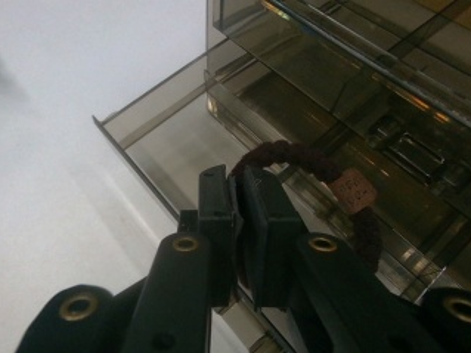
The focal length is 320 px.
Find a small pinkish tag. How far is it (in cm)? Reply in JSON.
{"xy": [355, 191], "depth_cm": 9.3}
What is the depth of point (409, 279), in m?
0.167
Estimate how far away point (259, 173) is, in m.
0.095
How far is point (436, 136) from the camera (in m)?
0.108
